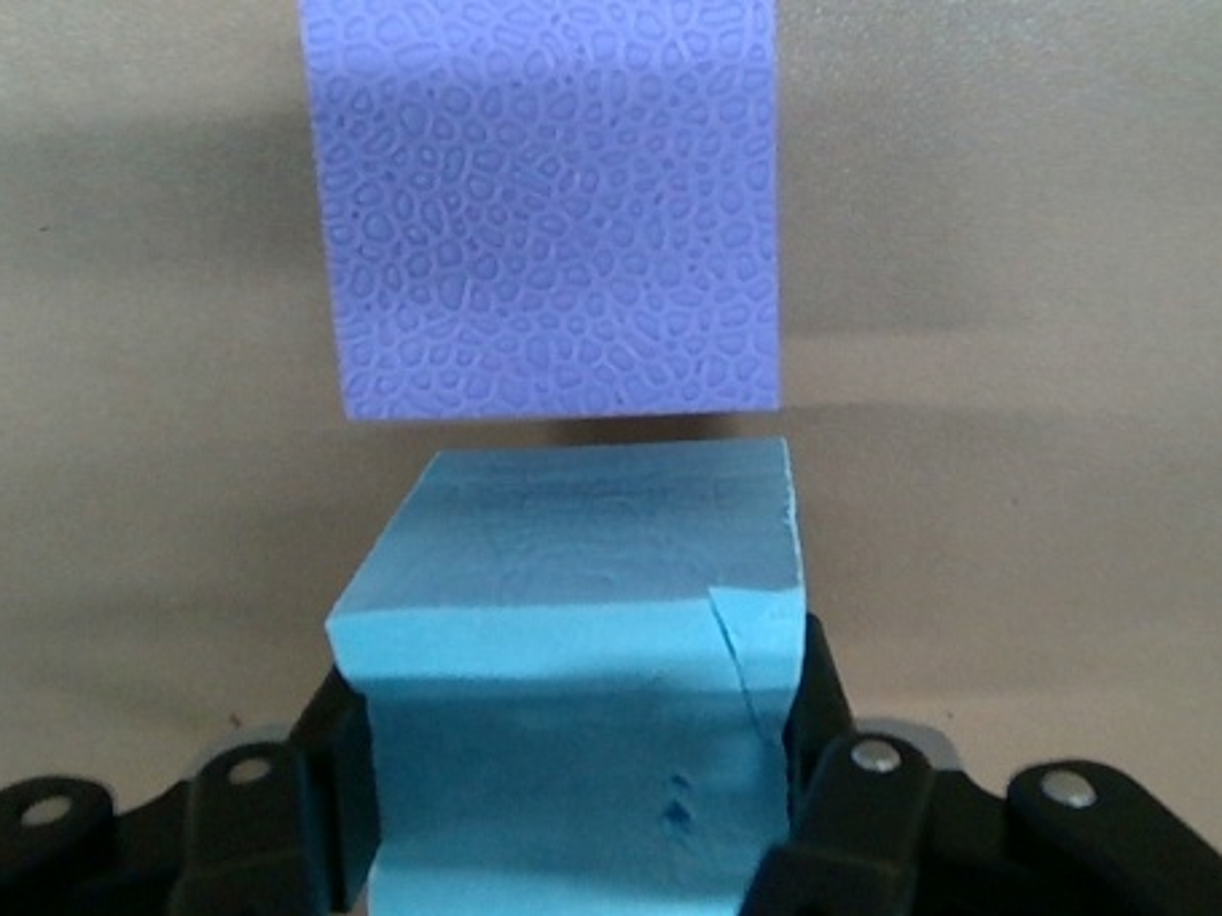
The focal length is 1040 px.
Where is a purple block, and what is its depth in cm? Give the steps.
Pixel: (543, 138)
Endpoints: (324, 201), (775, 180)
Size in pixels = √((775 - 324)² + (201 - 180)²) = 451 px
Real size ≈ 5.7 cm
Distance from the camera = focal length · real size / size in pixels = 1040 · 5.7 / 451 = 13.1 cm
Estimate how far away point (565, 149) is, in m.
0.13
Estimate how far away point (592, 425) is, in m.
0.20
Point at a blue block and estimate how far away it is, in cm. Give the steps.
Pixel: (568, 629)
Endpoints: (366, 693), (793, 693)
Size in pixels = 793 - 366 = 427 px
Real size ≈ 5.4 cm
Distance from the camera = focal length · real size / size in pixels = 1040 · 5.4 / 427 = 13.2 cm
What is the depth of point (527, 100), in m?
0.13
